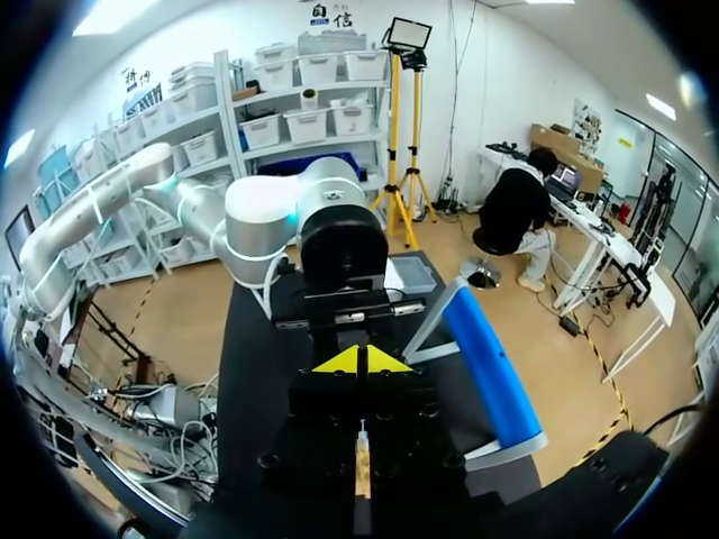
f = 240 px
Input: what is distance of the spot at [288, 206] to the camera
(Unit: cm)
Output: Its depth is about 29.9 cm.
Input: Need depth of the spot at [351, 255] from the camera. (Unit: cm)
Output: The depth is 17.0 cm.
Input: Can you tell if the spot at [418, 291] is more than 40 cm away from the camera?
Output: yes
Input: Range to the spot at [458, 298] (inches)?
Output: It's about 14.1 in away.
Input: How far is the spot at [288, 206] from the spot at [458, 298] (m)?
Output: About 0.293 m.
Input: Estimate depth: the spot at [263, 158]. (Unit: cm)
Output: The camera is 197.6 cm from the spot at [263, 158].
